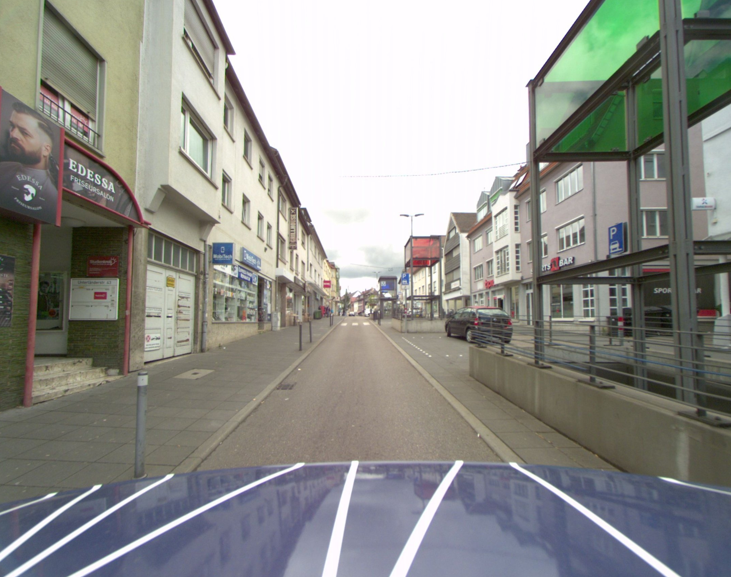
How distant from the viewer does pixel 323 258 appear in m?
44.6

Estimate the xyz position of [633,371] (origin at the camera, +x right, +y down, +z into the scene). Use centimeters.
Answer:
(225, 70, 262)

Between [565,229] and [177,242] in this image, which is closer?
[177,242]

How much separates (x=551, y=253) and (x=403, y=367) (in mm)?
16861

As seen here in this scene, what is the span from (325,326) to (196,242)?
16338 millimetres

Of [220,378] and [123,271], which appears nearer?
[123,271]

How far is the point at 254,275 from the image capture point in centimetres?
1421

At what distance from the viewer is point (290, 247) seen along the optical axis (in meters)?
21.5

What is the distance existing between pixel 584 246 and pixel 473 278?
16465mm

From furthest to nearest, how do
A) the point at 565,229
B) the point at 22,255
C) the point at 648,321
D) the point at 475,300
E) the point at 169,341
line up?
the point at 475,300 > the point at 565,229 > the point at 648,321 > the point at 169,341 > the point at 22,255

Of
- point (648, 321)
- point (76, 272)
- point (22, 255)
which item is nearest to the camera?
point (22, 255)

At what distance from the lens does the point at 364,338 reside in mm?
14753

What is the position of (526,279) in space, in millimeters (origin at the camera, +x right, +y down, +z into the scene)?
(11869, -583, 23188)

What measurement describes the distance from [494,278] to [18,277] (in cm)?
2946

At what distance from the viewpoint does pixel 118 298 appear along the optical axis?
5915mm

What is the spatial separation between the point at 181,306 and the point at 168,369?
1.88 meters

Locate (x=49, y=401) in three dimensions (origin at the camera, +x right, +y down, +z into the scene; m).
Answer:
(-4.87, 1.75, 4.49)

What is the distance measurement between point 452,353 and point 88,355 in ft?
30.5

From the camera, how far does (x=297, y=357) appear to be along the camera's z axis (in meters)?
9.99

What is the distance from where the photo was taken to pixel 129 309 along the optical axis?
6.19 m

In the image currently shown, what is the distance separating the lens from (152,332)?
7.08 meters

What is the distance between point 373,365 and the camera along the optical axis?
8.25 m

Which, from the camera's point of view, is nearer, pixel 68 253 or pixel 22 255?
pixel 22 255
